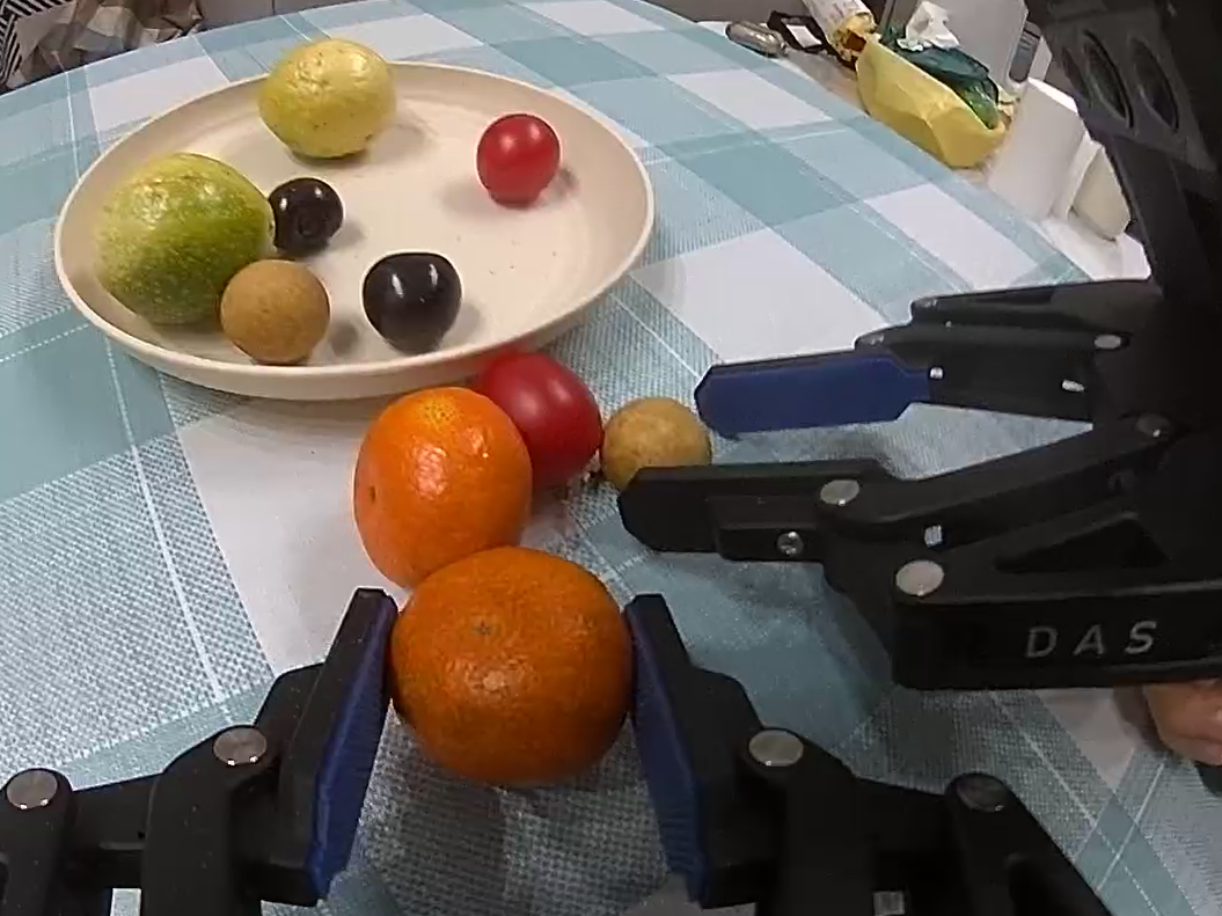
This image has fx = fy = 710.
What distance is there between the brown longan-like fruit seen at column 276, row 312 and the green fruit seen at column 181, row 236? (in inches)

From the brown longan-like fruit seen at column 276, row 312 to the green fruit seen at column 181, row 236 it is 1.3 in.

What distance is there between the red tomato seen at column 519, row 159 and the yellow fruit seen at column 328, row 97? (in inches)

From the red tomato seen at column 519, row 159 to the yellow fruit seen at column 328, row 97 it is 2.9 in.

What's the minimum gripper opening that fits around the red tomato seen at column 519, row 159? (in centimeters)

In reality, the red tomato seen at column 519, row 159 is 3.0 cm wide.

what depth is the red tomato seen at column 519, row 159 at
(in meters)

Relative to the camera, the red tomato seen at column 519, row 159 sits at a depth of 0.232 m.

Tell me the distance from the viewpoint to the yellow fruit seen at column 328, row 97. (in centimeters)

From where the picture was taken, the yellow fruit seen at column 328, row 97 is about 23.2 cm away.

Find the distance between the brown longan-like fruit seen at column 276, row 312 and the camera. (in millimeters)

The range from the camera to the brown longan-like fruit seen at column 276, row 312 is 170 mm.

